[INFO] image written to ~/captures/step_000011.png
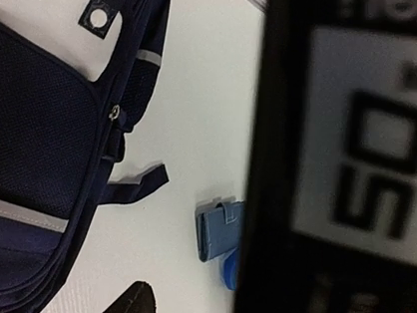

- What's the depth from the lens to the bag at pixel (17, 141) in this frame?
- 170 millimetres.
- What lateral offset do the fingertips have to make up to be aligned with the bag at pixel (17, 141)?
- Left 147 millimetres.
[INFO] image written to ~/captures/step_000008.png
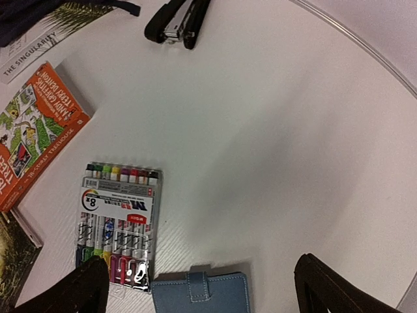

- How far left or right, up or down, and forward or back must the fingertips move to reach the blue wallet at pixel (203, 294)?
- Left 3 millimetres, down 134 millimetres, forward 59 millimetres.
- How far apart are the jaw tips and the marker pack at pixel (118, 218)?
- 172 millimetres.
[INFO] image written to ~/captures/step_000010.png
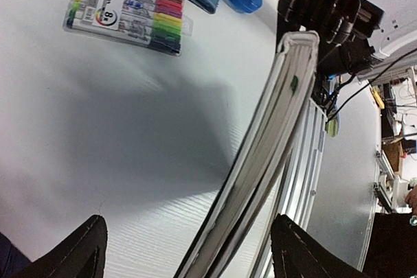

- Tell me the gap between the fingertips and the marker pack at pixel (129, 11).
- 243 millimetres.
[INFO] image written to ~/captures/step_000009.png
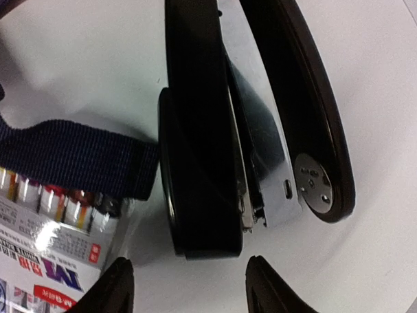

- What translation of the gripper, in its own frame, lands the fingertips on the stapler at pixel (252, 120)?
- Right 19 millimetres, up 60 millimetres, forward 17 millimetres.
